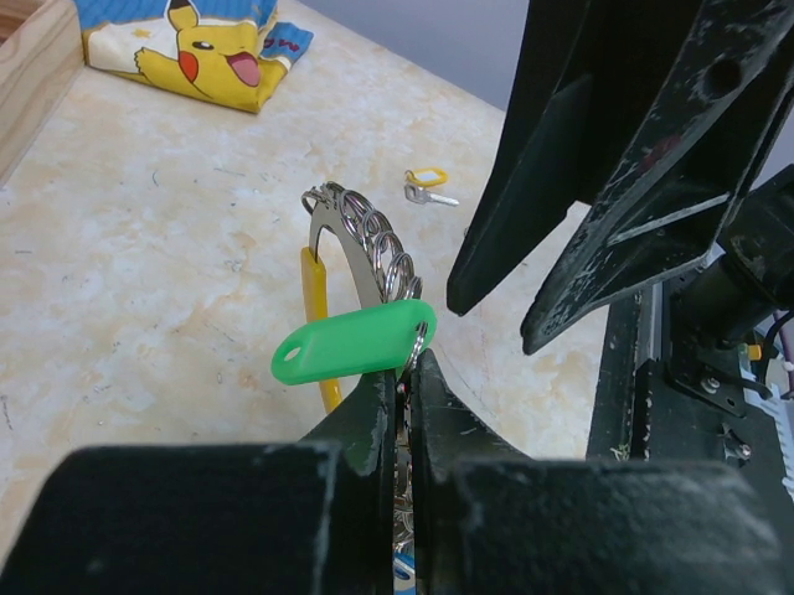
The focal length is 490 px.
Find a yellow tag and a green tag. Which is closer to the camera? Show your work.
Yellow tag: at (431, 176), depth ≈ 47.3 cm
Green tag: at (370, 340), depth ≈ 12.3 cm
Comparison: 12.3 < 47.3
Closer: green tag
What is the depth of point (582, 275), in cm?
12.7
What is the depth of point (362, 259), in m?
0.142
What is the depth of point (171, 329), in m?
0.279
